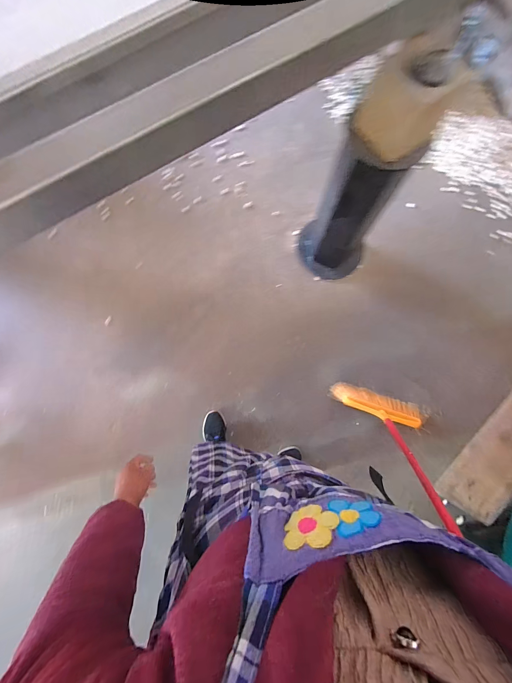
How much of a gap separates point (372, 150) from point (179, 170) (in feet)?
3.16

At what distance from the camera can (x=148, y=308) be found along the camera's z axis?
1.26 m

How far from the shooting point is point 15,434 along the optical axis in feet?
3.65

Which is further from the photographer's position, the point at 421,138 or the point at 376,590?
the point at 421,138

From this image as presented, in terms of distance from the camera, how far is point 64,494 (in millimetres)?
1071

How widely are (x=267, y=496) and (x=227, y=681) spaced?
0.460 ft

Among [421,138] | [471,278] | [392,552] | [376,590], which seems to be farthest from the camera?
[471,278]

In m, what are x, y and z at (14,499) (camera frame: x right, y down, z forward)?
(-0.917, 0.599, 1.056)

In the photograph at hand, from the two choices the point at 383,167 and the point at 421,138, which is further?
the point at 383,167

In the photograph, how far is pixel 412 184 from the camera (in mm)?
1426

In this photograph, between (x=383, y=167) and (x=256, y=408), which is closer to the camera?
(x=383, y=167)

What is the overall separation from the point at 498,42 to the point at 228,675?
6.883 ft

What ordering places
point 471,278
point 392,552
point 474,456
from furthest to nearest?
point 471,278 > point 474,456 > point 392,552

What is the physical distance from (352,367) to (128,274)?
108.2 centimetres

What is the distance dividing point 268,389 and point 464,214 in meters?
1.29

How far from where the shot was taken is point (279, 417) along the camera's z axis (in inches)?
47.10

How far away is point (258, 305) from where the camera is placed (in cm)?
126.2

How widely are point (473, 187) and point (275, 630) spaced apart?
1.85 meters

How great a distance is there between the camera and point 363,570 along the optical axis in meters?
0.19

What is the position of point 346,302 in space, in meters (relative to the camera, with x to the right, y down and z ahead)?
(0.392, -0.167, 1.208)

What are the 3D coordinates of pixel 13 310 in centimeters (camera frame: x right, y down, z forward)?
(-105.9, -13.6, 121.5)

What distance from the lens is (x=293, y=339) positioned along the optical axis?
124.7 centimetres

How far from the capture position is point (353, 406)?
1.10 metres
